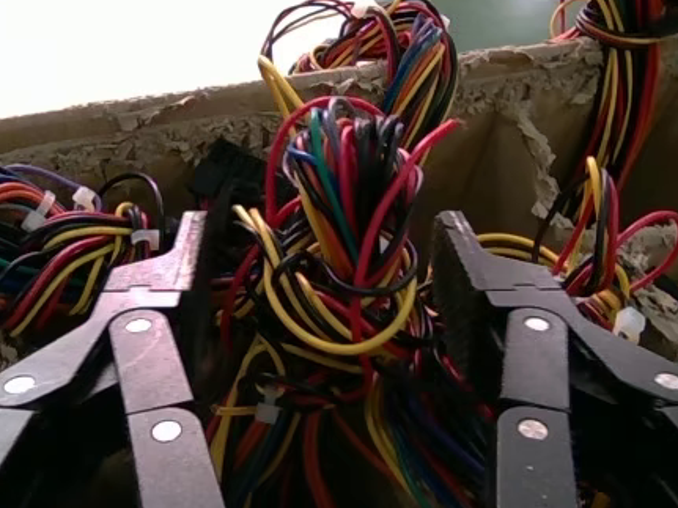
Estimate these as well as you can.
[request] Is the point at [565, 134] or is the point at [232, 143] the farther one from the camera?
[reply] The point at [565, 134].
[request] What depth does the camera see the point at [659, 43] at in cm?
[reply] About 25.9 cm.
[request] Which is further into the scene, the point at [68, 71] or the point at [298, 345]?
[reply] The point at [68, 71].
